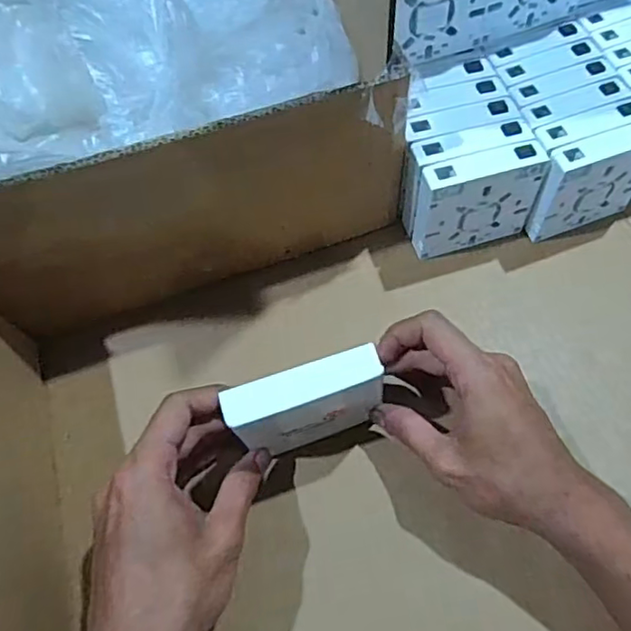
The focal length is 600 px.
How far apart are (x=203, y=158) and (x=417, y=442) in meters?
0.202

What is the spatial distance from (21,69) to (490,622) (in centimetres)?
43.5

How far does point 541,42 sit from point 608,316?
0.212 meters

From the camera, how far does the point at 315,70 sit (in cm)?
38.2

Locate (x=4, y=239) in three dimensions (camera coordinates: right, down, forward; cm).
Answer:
(-16.9, -4.4, 35.6)

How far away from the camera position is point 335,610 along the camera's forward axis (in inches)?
14.00

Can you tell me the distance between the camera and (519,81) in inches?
16.14

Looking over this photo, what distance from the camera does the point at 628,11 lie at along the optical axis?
1.429 feet

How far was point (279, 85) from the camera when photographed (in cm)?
38.3

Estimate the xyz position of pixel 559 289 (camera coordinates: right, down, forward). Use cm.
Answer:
(18.6, -2.1, 43.2)

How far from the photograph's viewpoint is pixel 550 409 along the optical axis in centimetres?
39.3

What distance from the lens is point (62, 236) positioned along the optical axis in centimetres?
36.9

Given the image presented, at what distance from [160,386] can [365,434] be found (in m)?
0.139

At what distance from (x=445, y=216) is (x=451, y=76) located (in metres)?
0.104

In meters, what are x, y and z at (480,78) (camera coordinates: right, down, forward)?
(0.121, -0.172, 0.413)

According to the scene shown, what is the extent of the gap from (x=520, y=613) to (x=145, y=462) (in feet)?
0.731

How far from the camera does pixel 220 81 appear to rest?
398mm

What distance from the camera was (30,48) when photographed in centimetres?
39.7
